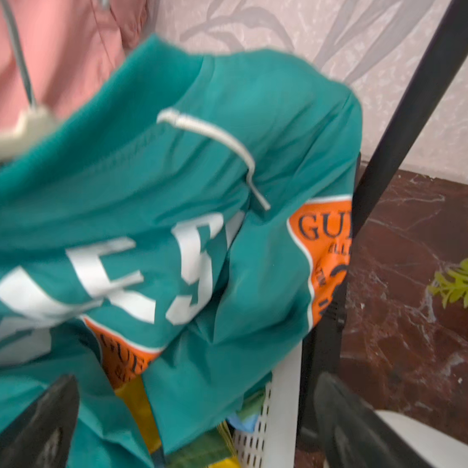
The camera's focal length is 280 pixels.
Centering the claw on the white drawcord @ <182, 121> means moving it 7mm to the left and 69mm up.
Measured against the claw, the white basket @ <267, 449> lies right.
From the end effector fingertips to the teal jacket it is 71mm.
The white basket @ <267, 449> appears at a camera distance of 192mm.
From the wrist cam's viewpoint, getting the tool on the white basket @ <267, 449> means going down.
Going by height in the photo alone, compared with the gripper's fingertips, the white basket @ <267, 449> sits lower.
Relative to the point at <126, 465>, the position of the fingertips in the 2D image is higher.
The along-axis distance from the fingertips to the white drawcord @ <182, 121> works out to 74mm.
